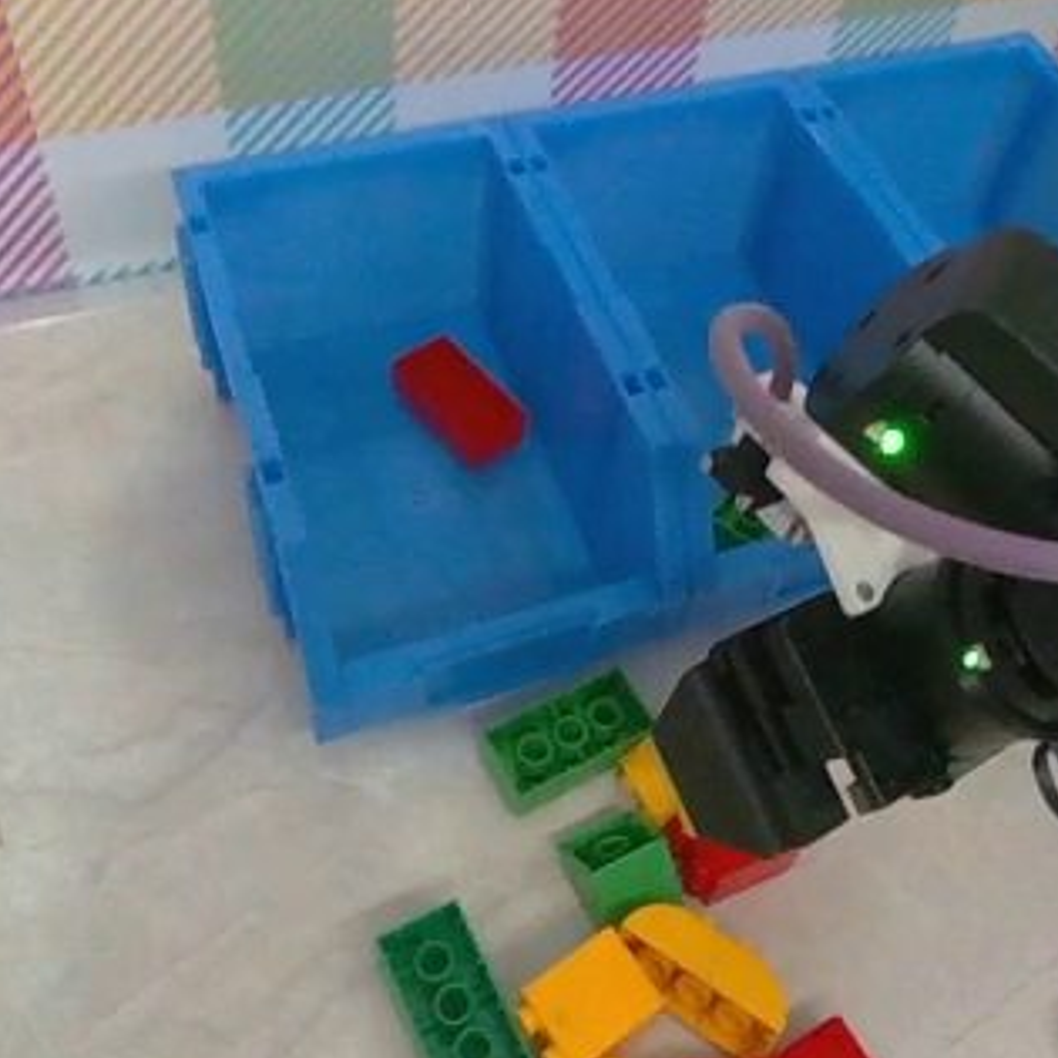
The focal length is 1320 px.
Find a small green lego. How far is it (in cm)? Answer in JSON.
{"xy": [475, 1049], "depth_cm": 44.8}
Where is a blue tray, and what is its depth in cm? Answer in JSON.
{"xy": [572, 243], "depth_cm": 57.0}
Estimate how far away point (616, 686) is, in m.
0.539
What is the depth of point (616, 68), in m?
0.731
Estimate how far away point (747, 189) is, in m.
0.697
